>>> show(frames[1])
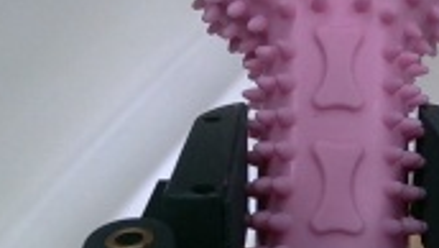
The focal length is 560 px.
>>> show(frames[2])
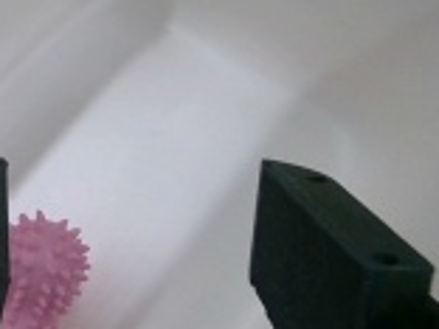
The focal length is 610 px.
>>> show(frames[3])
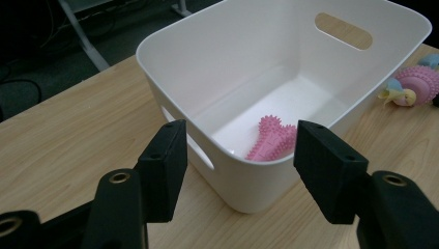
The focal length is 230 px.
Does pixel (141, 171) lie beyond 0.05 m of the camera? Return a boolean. True
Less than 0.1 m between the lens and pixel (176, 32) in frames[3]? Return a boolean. False
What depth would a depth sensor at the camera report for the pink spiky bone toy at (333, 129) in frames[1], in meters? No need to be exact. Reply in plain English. Around 0.08 m.
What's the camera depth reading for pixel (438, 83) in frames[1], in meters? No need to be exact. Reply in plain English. 0.28 m.
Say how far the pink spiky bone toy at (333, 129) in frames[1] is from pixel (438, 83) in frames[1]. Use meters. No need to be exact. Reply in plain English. Straight line: 0.23 m.
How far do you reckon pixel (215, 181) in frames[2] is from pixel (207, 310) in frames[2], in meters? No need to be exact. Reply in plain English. I'd say 0.05 m.
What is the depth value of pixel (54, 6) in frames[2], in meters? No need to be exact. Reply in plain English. Depth: 0.27 m.
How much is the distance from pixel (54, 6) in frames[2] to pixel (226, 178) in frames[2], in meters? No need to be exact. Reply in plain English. Roughly 0.11 m.
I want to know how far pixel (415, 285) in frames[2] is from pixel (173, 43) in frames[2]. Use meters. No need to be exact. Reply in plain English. It comes to 0.22 m.
